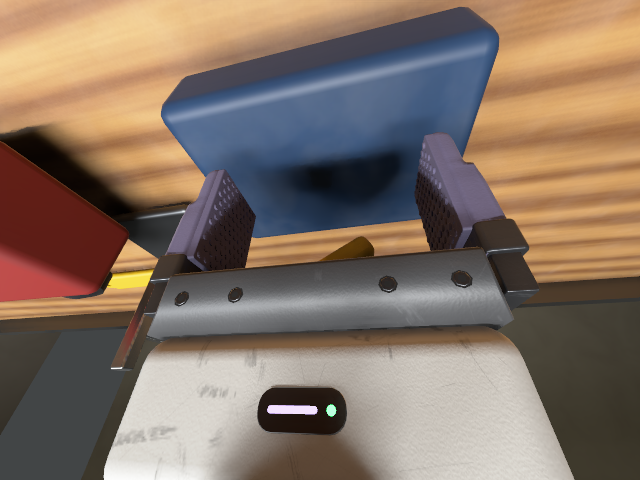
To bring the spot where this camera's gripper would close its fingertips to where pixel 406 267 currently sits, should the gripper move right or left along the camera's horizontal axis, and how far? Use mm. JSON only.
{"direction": "right", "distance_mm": 20}

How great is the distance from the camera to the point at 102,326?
0.64 meters

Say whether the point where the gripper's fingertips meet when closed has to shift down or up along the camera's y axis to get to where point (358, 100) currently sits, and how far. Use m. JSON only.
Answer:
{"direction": "up", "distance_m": 0.042}

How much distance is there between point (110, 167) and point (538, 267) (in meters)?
0.65

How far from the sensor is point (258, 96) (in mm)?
125

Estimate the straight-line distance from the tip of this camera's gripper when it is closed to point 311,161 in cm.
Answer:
3.6

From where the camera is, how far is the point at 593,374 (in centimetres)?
260.5

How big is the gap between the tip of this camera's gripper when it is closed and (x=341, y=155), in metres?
0.04

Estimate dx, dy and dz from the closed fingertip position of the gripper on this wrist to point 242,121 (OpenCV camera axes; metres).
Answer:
(-0.046, -0.036, 0.007)

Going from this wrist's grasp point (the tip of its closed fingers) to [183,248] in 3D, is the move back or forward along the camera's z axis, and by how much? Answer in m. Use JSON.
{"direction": "back", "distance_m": 0.034}

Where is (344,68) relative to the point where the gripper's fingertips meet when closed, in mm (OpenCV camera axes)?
(9, -53, -11)

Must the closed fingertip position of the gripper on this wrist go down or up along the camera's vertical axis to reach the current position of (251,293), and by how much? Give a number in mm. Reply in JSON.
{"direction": "down", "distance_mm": 46}

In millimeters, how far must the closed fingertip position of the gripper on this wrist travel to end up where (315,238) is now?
234

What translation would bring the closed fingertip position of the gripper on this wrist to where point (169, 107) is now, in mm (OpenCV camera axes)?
(-86, -43, 5)

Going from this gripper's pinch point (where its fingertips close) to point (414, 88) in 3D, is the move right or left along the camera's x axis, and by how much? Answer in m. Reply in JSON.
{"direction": "right", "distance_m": 0.045}

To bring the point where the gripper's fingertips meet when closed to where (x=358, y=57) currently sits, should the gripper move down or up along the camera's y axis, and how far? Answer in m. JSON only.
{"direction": "up", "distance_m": 0.058}

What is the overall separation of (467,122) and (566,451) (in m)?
3.84

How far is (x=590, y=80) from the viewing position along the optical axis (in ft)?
0.60

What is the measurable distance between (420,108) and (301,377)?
0.454ft

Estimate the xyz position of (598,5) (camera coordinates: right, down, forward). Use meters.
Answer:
(0.173, -0.146, 0.149)
